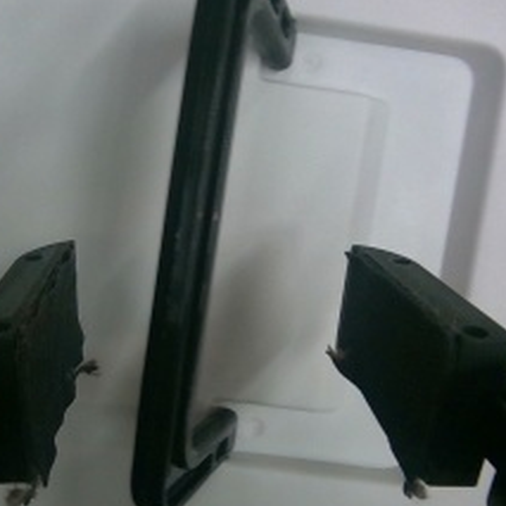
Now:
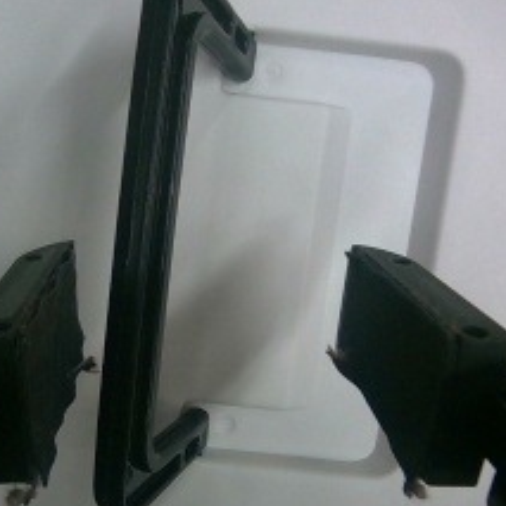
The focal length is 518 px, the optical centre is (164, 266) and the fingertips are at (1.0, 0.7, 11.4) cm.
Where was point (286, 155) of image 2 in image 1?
[323, 146]
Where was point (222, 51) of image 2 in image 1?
[267, 33]
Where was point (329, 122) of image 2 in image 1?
[367, 114]
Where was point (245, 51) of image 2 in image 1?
[288, 36]
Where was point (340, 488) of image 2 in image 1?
[373, 495]
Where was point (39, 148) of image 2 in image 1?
[67, 132]
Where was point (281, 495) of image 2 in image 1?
[311, 501]
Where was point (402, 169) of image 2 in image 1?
[441, 165]
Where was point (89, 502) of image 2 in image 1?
[123, 499]
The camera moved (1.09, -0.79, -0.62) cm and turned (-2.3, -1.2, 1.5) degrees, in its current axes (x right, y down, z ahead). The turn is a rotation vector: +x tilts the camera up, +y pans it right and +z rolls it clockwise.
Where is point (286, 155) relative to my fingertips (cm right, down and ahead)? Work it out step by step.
In image 1: (323, 146)
Lens distortion: small
With the camera's turn undone = (323, 146) rotated by (2.3, 1.2, -1.5) degrees = (333, 119)
Parallax in x = 333 − 286 = 47 px
Pixels from centre = 333 − 164 = 169 px
Depth = (focal length × move right − pixels from centre × move ahead) ÷ parallax = (518 × 1.09 − 169 × (-0.62)) ÷ 47 = (564.62 − (-104.78)) ÷ 47 = 669.4 ÷ 47 = 14.2 cm
Right of the camera = (x − centre x) × depth ÷ focal length = (286 − 164) × 14.2 ÷ 518 = 3.3 cm
Down from the camera = (y − centre y) × depth ÷ focal length = (155 − 266) × 14.2 ÷ 518 = -3.0 cm
Offset = (right, down, depth) − fingertips = (3.3, -3.0, 14.2) − (1.0, 0.7, 11.4) = (2.3, -3.7, 2.8) cm
Would closing now pinch that exact spot? no
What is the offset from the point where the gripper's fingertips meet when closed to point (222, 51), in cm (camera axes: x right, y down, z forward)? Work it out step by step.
In image 1: (267, 33)
Lens distortion: small
With the camera's turn undone = (267, 33) rotated by (2.3, 1.2, -1.5) degrees = (274, 4)
Parallax in x = 274 − 222 = 52 px
Pixels from centre = 274 − 164 = 110 px
Depth = (focal length × move right − pixels from centre × move ahead) ÷ parallax = (518 × 1.09 − 110 × (-0.62)) ÷ 52 = (564.62 − (-68.2)) ÷ 52 = 632.82 ÷ 52 = 12.2 cm
Right of the camera = (x − centre x) × depth ÷ focal length = (222 − 164) × 12.2 ÷ 518 = 1.4 cm
Down from the camera = (y − centre y) × depth ÷ focal length = (51 − 266) × 12.2 ÷ 518 = -5.1 cm
Offset = (right, down, depth) − fingertips = (1.4, -5.1, 12.2) − (1.0, 0.7, 11.4) = (0.4, -5.8, 0.8) cm
Would closing now pinch that exact spot? no
